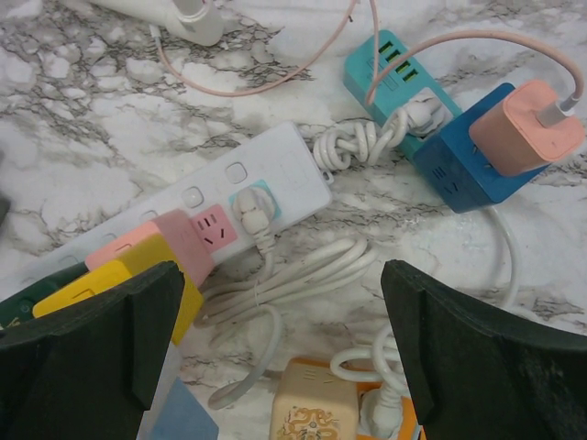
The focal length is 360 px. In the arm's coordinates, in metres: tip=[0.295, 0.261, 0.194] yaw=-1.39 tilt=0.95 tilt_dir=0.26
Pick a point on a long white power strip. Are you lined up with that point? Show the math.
Long white power strip: pixel (276, 162)
Going straight down, the gripper lands at: (303, 261)
Offset right in the picture ≈ -0.025 m
Offset up in the picture ≈ 0.078 m
Picture right, in the arm's axes = (cos(yaw), sin(yaw)) = (cos(-1.39), sin(-1.39)) = (0.180, -0.984)
Picture up, in the arm's axes = (-sin(yaw), cos(yaw)) = (0.984, 0.180)
Move = offset right * picture right + offset up * picture up = -0.025 * (0.180, -0.984) + 0.078 * (0.984, 0.180) = (0.072, 0.039) m
Target = tip + move = (0.295, 0.261) + (0.072, 0.039) = (0.367, 0.300) m
Length of the move = sqrt(0.072^2 + 0.039^2) = 0.082 m
Lined up (within 0.02 m)? 0.082 >= 0.02, so no
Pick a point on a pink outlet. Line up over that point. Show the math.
Pink outlet: pixel (215, 229)
Going straight down, the gripper lands at: (303, 261)
Offset right in the picture ≈ -0.080 m
Offset up in the picture ≈ 0.025 m
Picture right, in the arm's axes = (cos(yaw), sin(yaw)) = (cos(-1.39), sin(-1.39)) = (0.180, -0.984)
Picture up, in the arm's axes = (-sin(yaw), cos(yaw)) = (0.984, 0.180)
Move = offset right * picture right + offset up * picture up = -0.080 * (0.180, -0.984) + 0.025 * (0.984, 0.180) = (0.010, 0.083) m
Target = tip + move = (0.295, 0.261) + (0.010, 0.083) = (0.305, 0.344) m
Length of the move = sqrt(0.010^2 + 0.083^2) = 0.084 m
Lined up before the move (within 0.02 m)? 0.084 >= 0.02, so no
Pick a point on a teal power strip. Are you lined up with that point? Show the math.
Teal power strip: pixel (408, 78)
Going straight down, the gripper lands at: (303, 261)
Offset right in the picture ≈ 0.083 m
Offset up in the picture ≈ 0.144 m
Picture right, in the arm's axes = (cos(yaw), sin(yaw)) = (cos(-1.39), sin(-1.39)) = (0.180, -0.984)
Picture up, in the arm's axes = (-sin(yaw), cos(yaw)) = (0.984, 0.180)
Move = offset right * picture right + offset up * picture up = 0.083 * (0.180, -0.984) + 0.144 * (0.984, 0.180) = (0.157, -0.056) m
Target = tip + move = (0.295, 0.261) + (0.157, -0.056) = (0.452, 0.205) m
Length of the move = sqrt(0.157^2 + (-0.056)^2) = 0.167 m
Lined up (within 0.02 m)? 0.167 >= 0.02, so no
